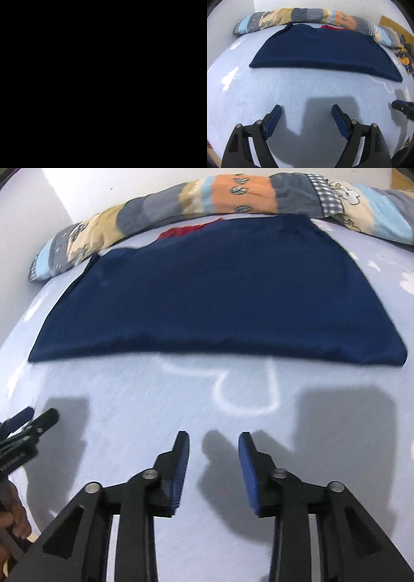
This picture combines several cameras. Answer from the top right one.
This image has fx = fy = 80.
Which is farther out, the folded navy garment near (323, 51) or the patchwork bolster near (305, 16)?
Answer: patchwork bolster
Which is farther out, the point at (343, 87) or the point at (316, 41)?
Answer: point at (316, 41)
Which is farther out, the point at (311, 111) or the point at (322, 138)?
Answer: point at (311, 111)
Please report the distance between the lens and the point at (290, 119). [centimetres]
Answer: 12.2
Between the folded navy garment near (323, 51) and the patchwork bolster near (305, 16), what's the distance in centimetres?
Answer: 43.9
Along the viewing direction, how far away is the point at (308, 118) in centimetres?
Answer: 12.3
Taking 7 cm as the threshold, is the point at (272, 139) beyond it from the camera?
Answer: Yes
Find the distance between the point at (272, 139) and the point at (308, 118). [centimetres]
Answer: 7.3
